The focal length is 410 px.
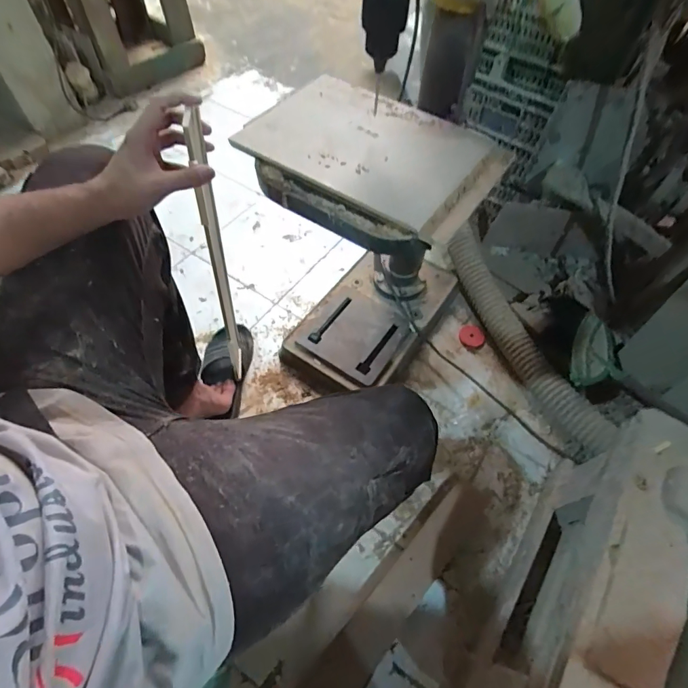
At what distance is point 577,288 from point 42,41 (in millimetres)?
1613

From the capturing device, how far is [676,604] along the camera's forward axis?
1.365 feet

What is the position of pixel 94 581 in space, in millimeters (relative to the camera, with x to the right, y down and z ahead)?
(-169, 161, 277)

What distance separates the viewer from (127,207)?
42.8 cm

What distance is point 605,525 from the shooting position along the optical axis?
0.486 meters

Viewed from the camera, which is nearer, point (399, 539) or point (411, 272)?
point (399, 539)

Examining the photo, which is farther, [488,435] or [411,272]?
[411,272]

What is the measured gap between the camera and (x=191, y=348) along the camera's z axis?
2.407 ft

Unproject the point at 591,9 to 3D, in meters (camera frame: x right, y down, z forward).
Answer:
(0.491, -0.663, 0.812)

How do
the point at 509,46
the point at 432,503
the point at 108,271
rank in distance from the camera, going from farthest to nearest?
the point at 509,46 > the point at 432,503 > the point at 108,271

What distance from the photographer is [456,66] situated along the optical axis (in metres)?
0.612

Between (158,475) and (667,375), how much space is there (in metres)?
0.973

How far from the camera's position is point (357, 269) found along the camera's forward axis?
1.074 meters

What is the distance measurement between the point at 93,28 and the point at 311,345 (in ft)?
4.422

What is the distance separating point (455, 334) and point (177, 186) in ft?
2.501

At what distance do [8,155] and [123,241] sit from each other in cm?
124.4

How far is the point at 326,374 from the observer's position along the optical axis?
913 mm

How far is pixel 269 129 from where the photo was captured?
56.5cm

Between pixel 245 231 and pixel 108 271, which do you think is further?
pixel 245 231

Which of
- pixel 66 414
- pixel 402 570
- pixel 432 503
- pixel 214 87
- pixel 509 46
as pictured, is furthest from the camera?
pixel 214 87

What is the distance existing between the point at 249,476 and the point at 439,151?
440 mm

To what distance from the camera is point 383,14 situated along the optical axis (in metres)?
0.422

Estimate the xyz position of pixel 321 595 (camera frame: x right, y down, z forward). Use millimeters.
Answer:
(-40, 442, 722)
